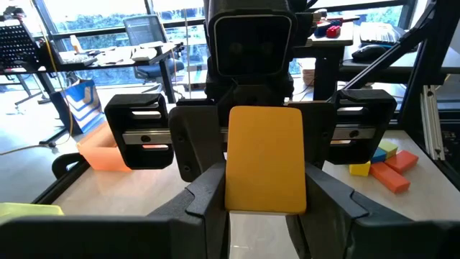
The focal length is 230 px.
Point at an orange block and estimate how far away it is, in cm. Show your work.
Position in the image: (403, 161)
Edge pixels: (397, 154), (407, 169)
Apparent size = √((407 − 397)² + (169 − 154)²) = 18 px
Actual size ≈ 3.2 cm
Distance = focal length × actual size / apparent size = 230 × 3.2 / 18 = 40.9 cm
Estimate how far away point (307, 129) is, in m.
0.136
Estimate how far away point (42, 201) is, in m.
0.428
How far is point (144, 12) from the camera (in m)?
2.998
